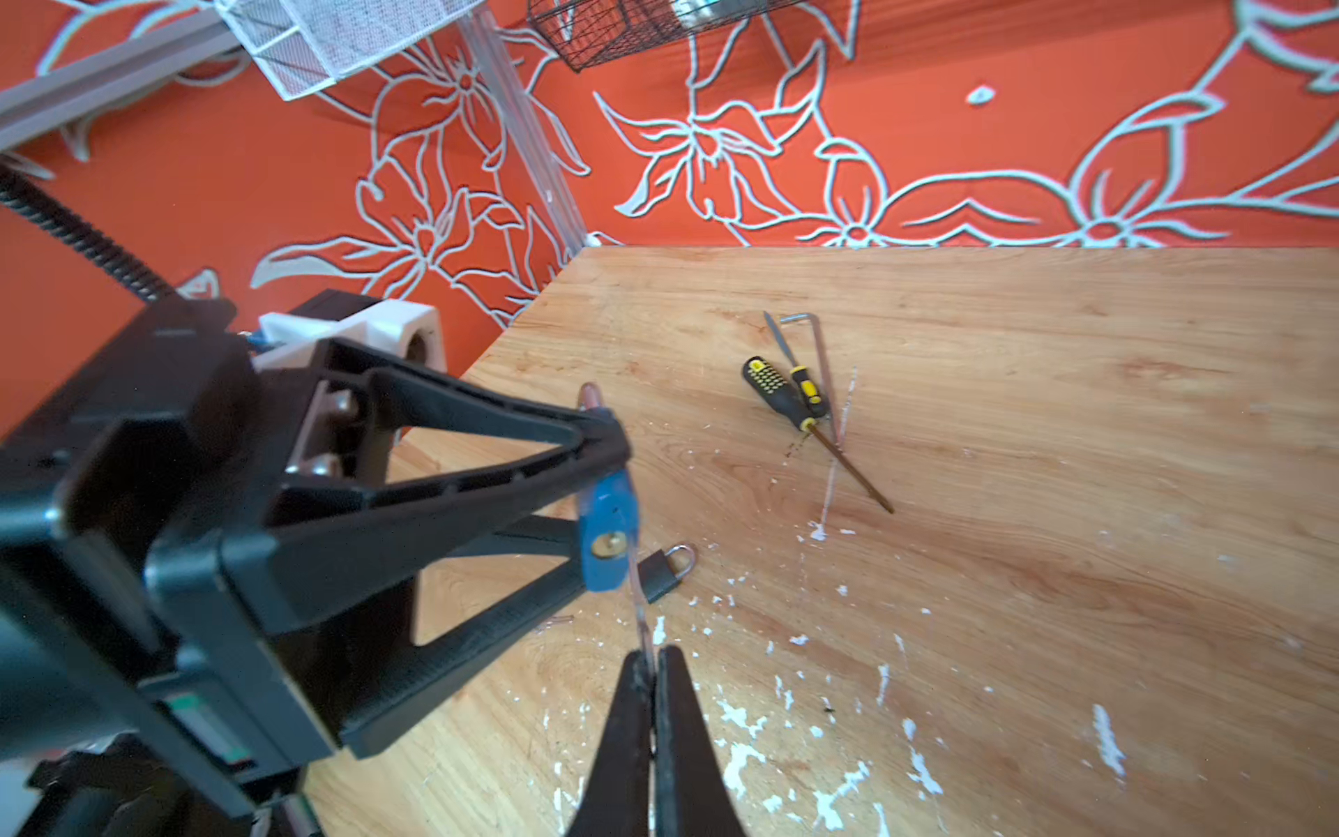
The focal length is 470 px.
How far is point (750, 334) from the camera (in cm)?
54.2
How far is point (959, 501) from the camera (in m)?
0.341
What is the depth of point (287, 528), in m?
0.076
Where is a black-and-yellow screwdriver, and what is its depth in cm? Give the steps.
Location: (760, 373)
Edge pixels: (746, 360), (893, 512)
Apparent size = √((893 − 746)² + (512 − 360)²) = 211 px
Actual size ≈ 18.5 cm
Distance = focal length × actual size / apparent size = 470 × 18.5 / 211 = 41.2 cm
